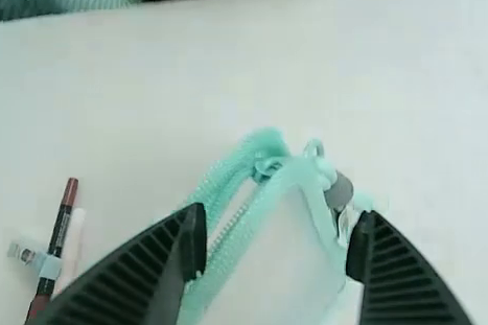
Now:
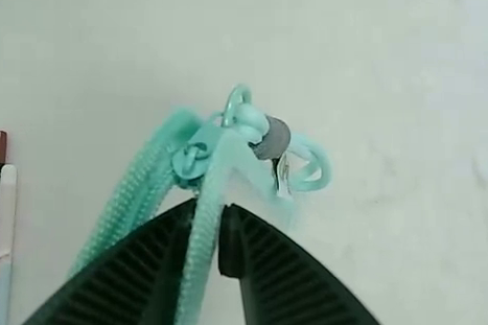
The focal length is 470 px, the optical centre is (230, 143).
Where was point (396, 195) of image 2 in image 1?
hidden
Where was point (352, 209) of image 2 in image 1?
hidden
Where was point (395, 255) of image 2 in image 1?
out of view
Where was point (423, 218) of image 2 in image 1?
hidden
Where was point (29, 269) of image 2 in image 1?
hidden
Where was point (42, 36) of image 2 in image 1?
[123, 109]
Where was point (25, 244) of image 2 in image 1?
hidden
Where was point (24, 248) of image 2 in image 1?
hidden
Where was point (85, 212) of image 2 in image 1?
hidden
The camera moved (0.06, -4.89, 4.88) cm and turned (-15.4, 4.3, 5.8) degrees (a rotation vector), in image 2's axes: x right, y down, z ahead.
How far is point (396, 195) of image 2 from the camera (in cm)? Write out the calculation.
Same point in image 1: hidden, so can't triangulate
Depth by eye ≈ 27.0 cm
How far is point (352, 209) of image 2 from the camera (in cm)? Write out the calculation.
Same point in image 1: hidden, so can't triangulate
Depth by eye ≈ 27.4 cm
